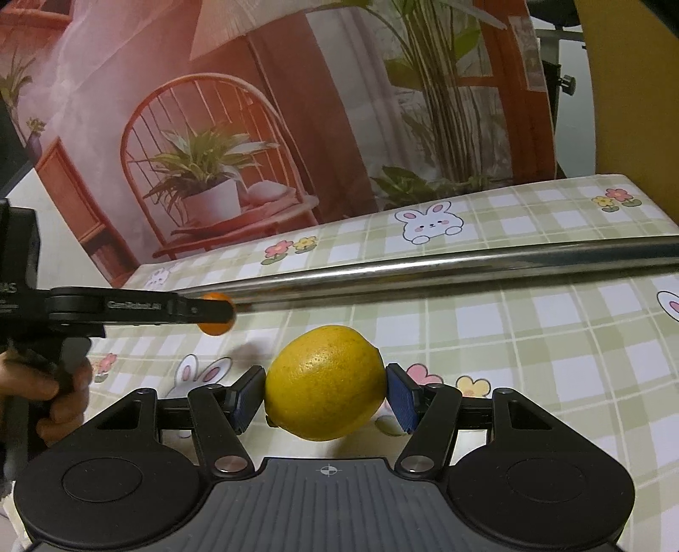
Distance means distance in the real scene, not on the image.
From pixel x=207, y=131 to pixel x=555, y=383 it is 0.66 metres.
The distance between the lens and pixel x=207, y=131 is 0.54 metres.
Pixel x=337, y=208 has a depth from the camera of 0.64 metres.
